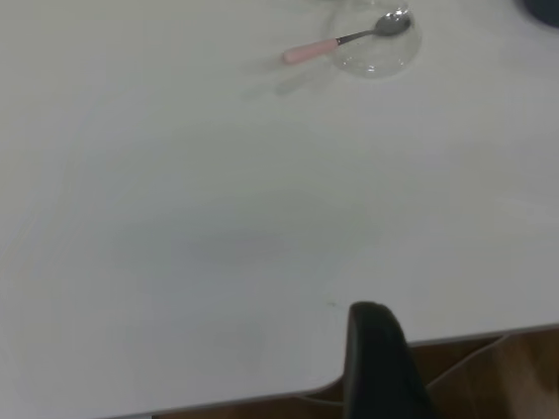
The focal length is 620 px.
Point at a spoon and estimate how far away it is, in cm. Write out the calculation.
Position in the image: (393, 23)
Edge pixels: (283, 55), (410, 19)
Apparent span = √((410 − 283)² + (55 − 19)²) = 132 px
Actual span ≈ 12.6 cm
Depth = focal length × actual span / apparent span = 620 × 12.6 / 132 = 59.2 cm
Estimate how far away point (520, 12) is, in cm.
58.6
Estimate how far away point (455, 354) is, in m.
1.271
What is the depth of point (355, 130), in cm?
53.8
